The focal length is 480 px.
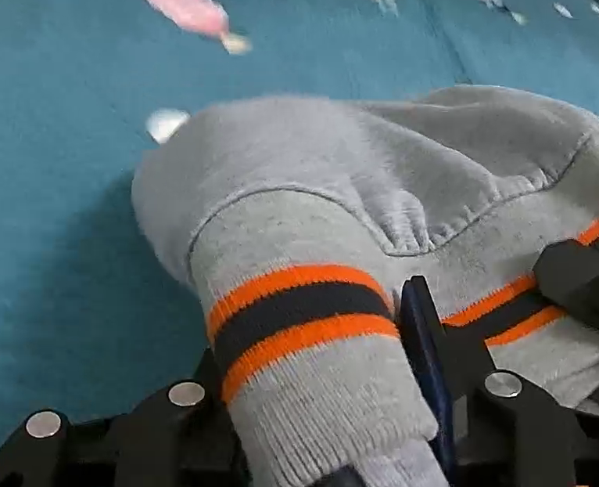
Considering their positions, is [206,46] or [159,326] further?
[206,46]

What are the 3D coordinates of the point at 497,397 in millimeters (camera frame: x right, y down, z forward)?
(32, 27, 72)

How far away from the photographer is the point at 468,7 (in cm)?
62.0

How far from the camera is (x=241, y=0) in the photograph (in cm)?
46.5

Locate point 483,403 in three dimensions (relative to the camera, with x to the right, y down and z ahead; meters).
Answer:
(0.030, 0.028, 0.074)

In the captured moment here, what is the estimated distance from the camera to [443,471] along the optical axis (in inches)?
2.65

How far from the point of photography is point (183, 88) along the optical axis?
14.84 inches

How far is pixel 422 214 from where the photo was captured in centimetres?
13.4

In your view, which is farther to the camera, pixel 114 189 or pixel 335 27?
pixel 335 27

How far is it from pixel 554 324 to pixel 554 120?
73 millimetres

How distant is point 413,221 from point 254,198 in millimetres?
47

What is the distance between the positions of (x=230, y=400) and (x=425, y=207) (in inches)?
3.21

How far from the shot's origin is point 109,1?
40.5 centimetres

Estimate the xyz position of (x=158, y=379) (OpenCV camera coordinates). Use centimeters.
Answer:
(-8.1, 7.9, 26.0)

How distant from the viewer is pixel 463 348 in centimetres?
8.8

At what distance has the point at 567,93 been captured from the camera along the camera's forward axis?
22.49 inches

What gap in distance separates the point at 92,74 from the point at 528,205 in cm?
35.0

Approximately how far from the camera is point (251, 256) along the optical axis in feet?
0.32

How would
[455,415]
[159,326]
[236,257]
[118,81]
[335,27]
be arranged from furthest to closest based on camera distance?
1. [335,27]
2. [118,81]
3. [159,326]
4. [236,257]
5. [455,415]

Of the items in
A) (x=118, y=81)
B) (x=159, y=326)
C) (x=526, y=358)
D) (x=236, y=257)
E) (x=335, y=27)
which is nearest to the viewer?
(x=236, y=257)

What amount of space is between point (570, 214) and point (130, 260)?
0.811 feet

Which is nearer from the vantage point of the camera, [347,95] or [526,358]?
[526,358]

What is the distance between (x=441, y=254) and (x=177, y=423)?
8.7 cm
